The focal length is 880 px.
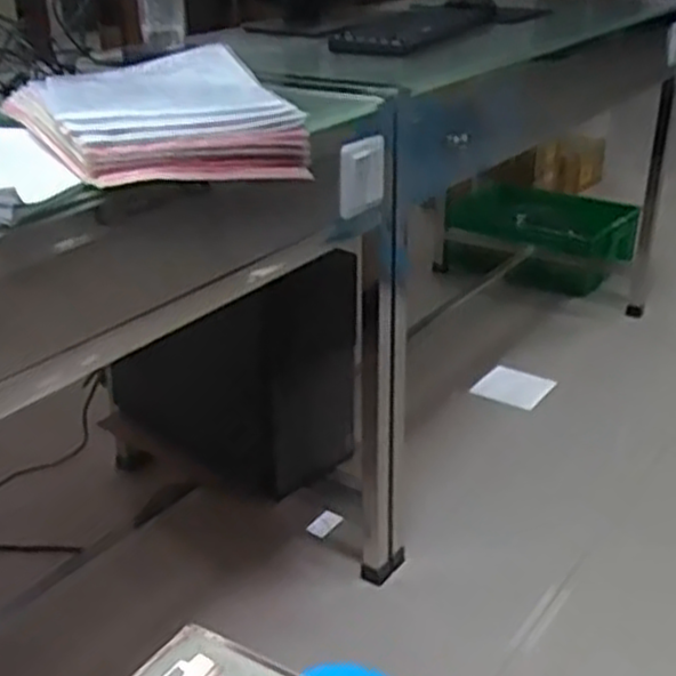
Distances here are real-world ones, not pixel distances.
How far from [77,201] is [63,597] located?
757mm

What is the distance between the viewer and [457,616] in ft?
4.45

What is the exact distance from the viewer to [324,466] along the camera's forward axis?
138.3cm

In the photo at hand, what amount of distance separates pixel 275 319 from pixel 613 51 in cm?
80.4

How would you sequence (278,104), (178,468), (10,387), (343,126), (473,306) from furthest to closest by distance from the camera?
(473,306)
(178,468)
(343,126)
(278,104)
(10,387)

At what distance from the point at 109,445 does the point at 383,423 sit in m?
0.58

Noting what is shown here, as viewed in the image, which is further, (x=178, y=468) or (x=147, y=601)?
(x=178, y=468)

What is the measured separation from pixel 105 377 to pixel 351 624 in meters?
0.59

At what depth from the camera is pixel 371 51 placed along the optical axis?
1296 mm

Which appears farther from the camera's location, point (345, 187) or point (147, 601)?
point (147, 601)

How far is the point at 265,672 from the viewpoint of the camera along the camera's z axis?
0.64 metres

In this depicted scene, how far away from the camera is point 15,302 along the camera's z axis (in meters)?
0.73

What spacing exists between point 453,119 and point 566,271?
1100 millimetres

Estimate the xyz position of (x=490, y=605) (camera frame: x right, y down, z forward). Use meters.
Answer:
(0.238, 0.418, 1.359)

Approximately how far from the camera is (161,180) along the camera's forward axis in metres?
0.77

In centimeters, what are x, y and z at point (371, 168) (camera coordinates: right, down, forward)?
(3.9, -19.6, 102.6)

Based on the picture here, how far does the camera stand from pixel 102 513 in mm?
1654

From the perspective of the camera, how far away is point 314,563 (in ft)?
4.46

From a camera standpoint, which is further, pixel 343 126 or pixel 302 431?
pixel 302 431

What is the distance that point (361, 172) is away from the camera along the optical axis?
1014 mm

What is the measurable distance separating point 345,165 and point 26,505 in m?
0.93

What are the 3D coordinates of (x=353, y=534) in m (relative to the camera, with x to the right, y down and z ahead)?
(0.024, 0.304, 1.344)

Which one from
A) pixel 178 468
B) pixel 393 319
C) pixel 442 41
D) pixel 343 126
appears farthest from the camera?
pixel 178 468
